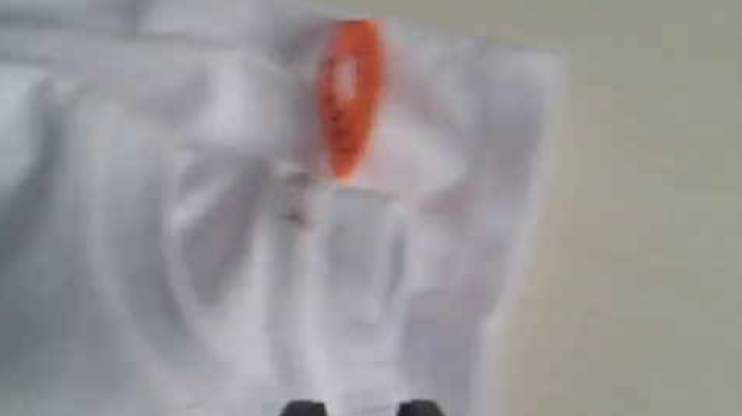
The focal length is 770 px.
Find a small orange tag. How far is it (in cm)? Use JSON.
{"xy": [352, 71], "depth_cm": 21.6}
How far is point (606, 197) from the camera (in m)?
0.22
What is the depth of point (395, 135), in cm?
21.7
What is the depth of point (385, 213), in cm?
21.1
